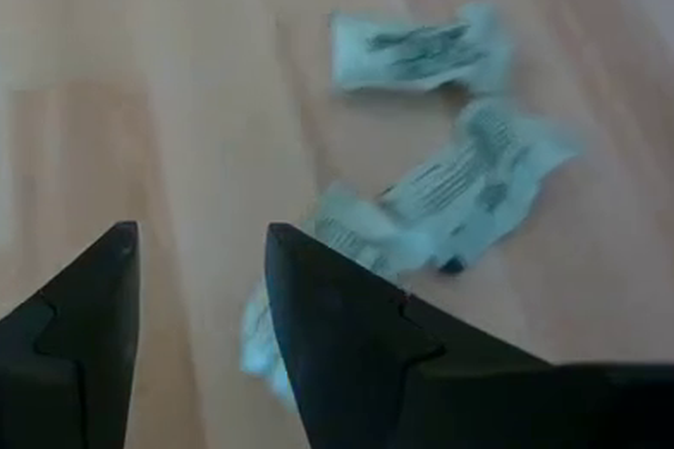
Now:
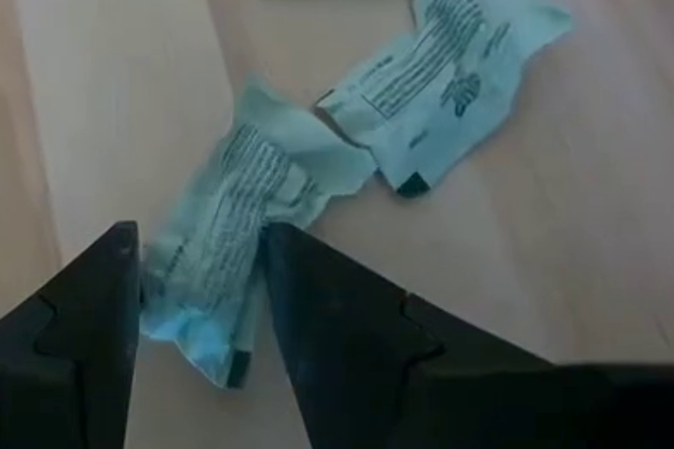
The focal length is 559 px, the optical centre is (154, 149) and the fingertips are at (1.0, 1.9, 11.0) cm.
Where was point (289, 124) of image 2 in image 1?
[359, 213]
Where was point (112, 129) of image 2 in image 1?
[226, 211]
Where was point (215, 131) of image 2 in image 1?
[302, 215]
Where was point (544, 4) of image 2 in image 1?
[557, 132]
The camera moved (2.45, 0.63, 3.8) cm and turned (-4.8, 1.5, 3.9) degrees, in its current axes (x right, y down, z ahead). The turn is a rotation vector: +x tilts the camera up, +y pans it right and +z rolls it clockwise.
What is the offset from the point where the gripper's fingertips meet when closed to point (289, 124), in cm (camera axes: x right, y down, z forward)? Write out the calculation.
Same point in image 1: (359, 213)
Lens distortion: small
Corrected for the turn = (359, 213) rotated by (4.8, -1.5, -3.9) degrees = (344, 152)
Parallax in x = 344 - 289 = 55 px
Pixels from centre = 344 - 154 = 190 px
Depth = (focal length * move right - pixels from centre * move ahead) / parallax = (559 * 2.45 - 190 * 3.8) / 55 = (1369.55 - 722) / 55 = 647.55 / 55 = 11.8 cm
Right of the camera = (x - centre x) * depth / focal length = (289 - 154) * 11.8 / 559 = 2.8 cm
Down from the camera = (y - centre y) * depth / focal length = (124 - 149) * 11.8 / 559 = -0.5 cm
Offset = (right, down, depth) - fingertips = (2.8, -0.5, 11.8) - (1.0, 1.9, 11.0) = (1.8, -2.4, 0.8) cm
Would closing now pinch that exact spot? no
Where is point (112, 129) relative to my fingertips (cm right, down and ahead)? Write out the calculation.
Same point in image 1: (226, 211)
Lens distortion: small
Corrected for the turn = (226, 211) rotated by (4.8, -1.5, -3.9) degrees = (213, 159)
Parallax in x = 213 - 112 = 101 px
Pixels from centre = 213 - 154 = 59 px
Depth = (focal length * move right - pixels from centre * move ahead) / parallax = (559 * 2.45 - 59 * 3.8) / 101 = (1369.55 - 224.2) / 101 = 1145.35 / 101 = 11.3 cm
Right of the camera = (x - centre x) * depth / focal length = (112 - 154) * 11.3 / 559 = -0.8 cm
Down from the camera = (y - centre y) * depth / focal length = (129 - 149) * 11.3 / 559 = -0.4 cm
Offset = (right, down, depth) - fingertips = (-0.8, -0.4, 11.3) - (1.0, 1.9, 11.0) = (-1.8, -2.3, 0.3) cm
Would closing now pinch that exact spot? no
